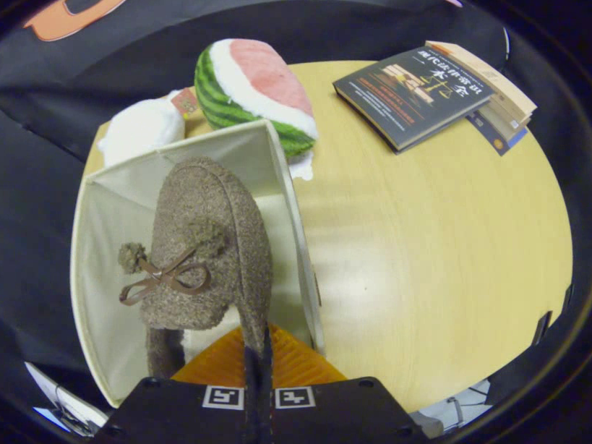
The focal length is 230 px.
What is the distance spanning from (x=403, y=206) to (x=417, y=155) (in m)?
0.11

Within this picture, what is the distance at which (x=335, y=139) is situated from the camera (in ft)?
1.14

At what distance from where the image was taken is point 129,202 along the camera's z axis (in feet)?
0.74

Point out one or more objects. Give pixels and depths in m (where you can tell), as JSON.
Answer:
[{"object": "open storage box", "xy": [113, 249], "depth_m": 0.190}, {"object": "white plush", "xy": [142, 129], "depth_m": 0.250}, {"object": "brown fuzzy shoe", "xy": [207, 249]}, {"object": "watermelon plush", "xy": [251, 93], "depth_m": 0.230}, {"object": "round wooden worktop", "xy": [431, 249], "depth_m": 0.282}]

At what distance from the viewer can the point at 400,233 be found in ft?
0.96

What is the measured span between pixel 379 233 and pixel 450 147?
24.6cm

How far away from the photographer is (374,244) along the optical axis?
29.0 cm

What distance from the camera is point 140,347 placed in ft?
0.59

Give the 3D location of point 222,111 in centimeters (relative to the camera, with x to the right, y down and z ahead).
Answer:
(-8.5, -15.4, 24.2)

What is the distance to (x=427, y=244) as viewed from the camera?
0.934 ft

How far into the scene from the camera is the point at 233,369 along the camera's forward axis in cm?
8.2

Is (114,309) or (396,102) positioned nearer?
(114,309)

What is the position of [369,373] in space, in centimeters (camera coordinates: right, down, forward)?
(10.8, 23.0, 23.6)

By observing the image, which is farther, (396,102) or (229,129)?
(396,102)

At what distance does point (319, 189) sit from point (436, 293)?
23.6 centimetres

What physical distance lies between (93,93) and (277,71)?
22.38 inches

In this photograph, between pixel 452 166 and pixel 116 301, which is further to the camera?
pixel 452 166

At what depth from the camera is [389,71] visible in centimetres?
30.0
